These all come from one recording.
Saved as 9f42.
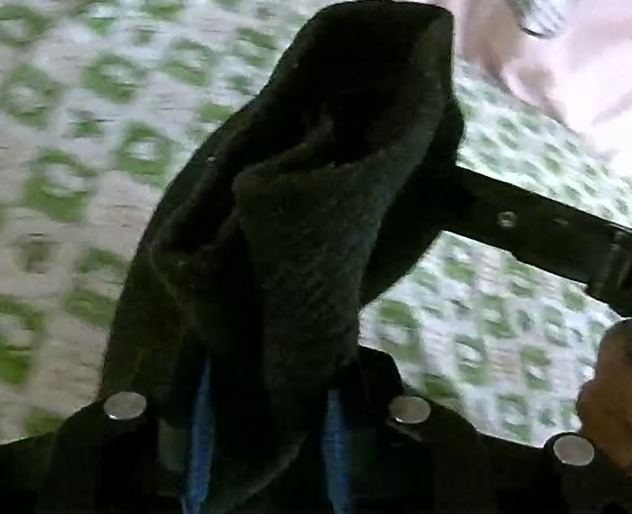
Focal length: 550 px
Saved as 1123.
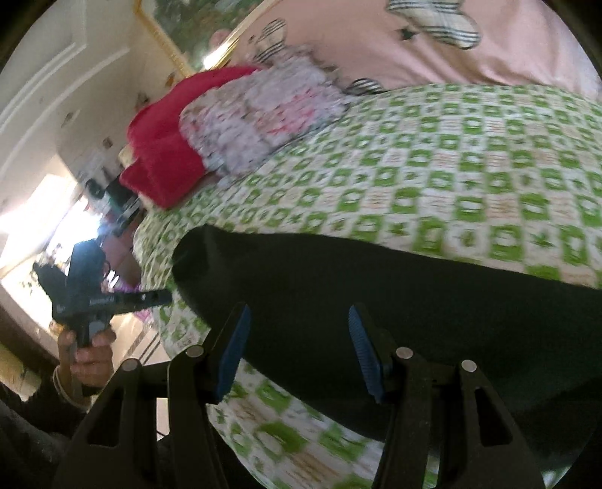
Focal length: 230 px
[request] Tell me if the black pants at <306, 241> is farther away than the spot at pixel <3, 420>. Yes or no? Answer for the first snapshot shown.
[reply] No
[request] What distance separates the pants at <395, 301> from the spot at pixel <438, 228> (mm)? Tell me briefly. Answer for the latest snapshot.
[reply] roughly 97 mm
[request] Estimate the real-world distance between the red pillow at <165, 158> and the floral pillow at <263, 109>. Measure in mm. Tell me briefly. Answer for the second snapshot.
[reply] Straight line: 290 mm.
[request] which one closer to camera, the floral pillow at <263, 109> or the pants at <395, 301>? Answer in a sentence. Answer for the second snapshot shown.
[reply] It's the pants.
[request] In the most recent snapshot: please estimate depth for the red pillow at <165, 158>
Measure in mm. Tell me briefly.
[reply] Approximately 513 mm.
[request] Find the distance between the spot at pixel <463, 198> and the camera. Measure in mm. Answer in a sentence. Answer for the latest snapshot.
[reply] Its depth is about 207 mm.
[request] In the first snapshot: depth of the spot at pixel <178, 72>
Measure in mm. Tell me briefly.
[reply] Roughly 363 mm from the viewpoint.
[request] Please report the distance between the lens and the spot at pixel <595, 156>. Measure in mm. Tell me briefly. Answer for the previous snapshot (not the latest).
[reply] Somewhere near 694 mm.
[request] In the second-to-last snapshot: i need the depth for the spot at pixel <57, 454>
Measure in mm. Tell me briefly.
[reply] Roughly 69 mm.
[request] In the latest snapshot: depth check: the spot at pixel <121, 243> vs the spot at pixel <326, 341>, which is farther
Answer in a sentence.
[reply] The more distant is the spot at pixel <121, 243>.
